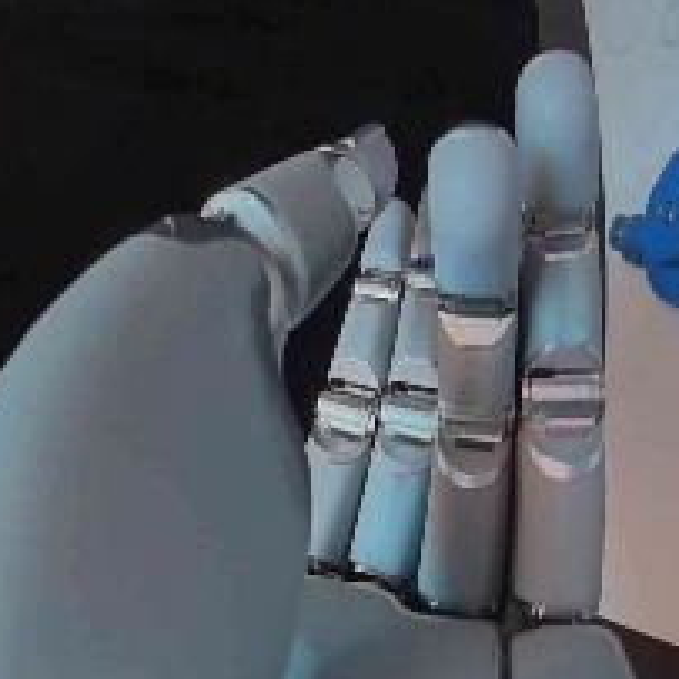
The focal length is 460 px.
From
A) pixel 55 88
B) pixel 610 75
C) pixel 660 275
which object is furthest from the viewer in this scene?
pixel 55 88

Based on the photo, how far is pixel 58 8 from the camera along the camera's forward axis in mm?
712

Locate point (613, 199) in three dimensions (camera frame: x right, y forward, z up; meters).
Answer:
(0.178, 0.263, 0.068)

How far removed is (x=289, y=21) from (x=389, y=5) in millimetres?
180

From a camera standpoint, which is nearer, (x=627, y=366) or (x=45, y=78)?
(x=627, y=366)

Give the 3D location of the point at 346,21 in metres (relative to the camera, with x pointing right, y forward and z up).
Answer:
(0.024, 0.714, 0.436)

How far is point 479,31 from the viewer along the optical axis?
2.364ft

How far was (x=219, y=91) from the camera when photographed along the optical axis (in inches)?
26.85

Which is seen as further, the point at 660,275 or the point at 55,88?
the point at 55,88

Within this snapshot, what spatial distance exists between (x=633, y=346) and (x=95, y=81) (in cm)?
83.2

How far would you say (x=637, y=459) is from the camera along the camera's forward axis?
21.4 centimetres

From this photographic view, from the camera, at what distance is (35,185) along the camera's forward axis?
0.64m

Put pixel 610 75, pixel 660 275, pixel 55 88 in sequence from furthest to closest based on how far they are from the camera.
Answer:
pixel 55 88
pixel 610 75
pixel 660 275

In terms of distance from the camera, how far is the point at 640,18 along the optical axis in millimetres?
226

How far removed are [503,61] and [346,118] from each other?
0.979 feet

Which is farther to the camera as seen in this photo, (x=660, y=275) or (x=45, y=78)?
(x=45, y=78)

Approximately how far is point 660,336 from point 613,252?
66 mm

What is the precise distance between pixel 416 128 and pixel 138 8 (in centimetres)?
54.6

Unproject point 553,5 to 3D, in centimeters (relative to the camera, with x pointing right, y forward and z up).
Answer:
(21.3, 36.8, 24.7)

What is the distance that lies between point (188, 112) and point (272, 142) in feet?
0.49

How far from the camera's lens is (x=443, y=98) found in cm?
69.6

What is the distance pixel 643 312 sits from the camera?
0.735 feet

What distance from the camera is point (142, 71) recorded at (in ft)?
2.25
